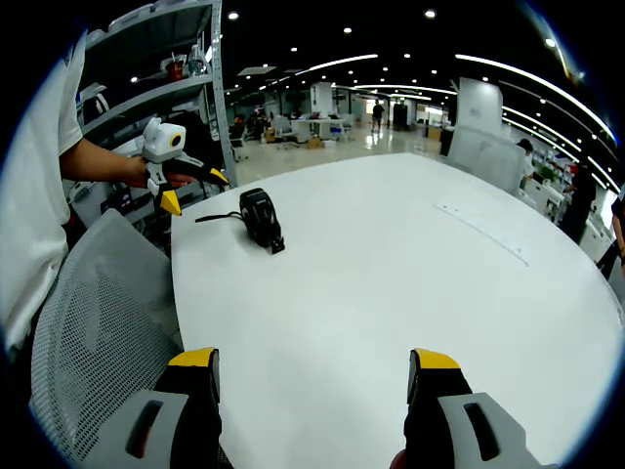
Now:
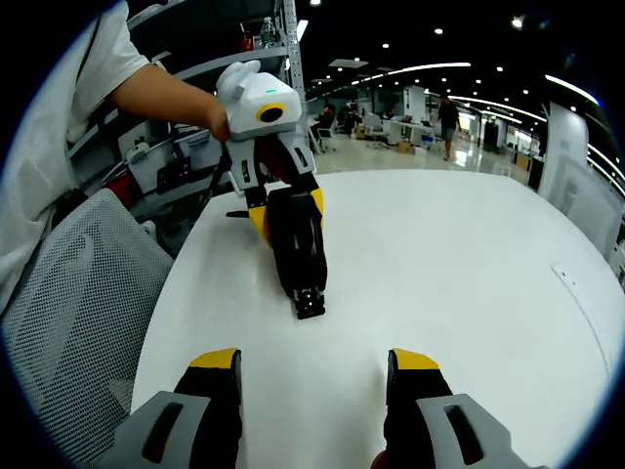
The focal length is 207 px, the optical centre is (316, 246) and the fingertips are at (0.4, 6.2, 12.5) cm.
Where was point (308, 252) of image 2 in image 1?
[270, 221]
